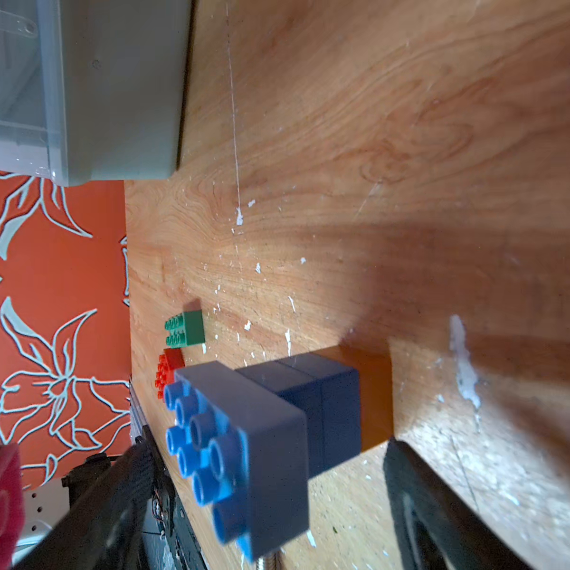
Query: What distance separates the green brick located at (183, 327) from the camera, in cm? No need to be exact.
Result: About 32cm
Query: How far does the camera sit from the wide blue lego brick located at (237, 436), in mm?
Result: About 83mm
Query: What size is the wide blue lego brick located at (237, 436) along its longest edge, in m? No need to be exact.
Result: About 0.06m
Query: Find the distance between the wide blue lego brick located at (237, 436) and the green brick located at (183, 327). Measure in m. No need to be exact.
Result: About 0.25m
